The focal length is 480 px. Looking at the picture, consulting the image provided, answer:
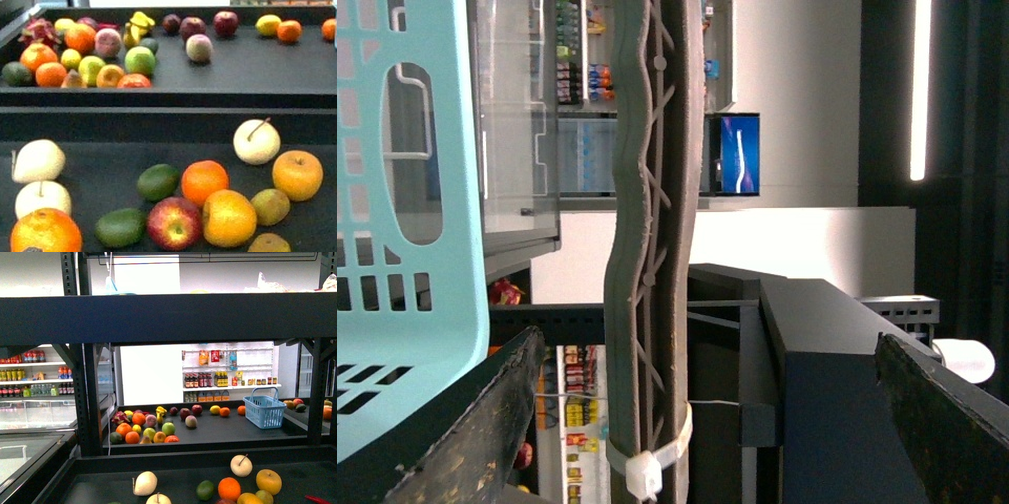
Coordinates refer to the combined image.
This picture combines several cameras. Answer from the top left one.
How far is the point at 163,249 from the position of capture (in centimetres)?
69.9

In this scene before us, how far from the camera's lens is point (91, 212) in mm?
814

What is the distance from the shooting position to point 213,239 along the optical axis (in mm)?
695

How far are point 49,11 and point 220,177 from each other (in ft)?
3.927

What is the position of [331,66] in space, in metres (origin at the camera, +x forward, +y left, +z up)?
(1.358, -0.474, 0.174)

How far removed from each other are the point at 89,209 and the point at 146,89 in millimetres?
363

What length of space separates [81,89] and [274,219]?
1.820 feet

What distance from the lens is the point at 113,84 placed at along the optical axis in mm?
1241

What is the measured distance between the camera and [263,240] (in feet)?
2.168

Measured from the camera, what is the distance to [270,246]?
649 millimetres

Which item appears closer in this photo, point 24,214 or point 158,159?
point 24,214

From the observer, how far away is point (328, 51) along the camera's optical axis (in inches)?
57.80

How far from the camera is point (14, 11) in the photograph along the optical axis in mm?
1688

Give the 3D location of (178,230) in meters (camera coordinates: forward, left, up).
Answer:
(0.685, -0.015, -0.154)

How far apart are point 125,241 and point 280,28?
107.0cm

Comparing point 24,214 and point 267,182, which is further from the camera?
point 267,182
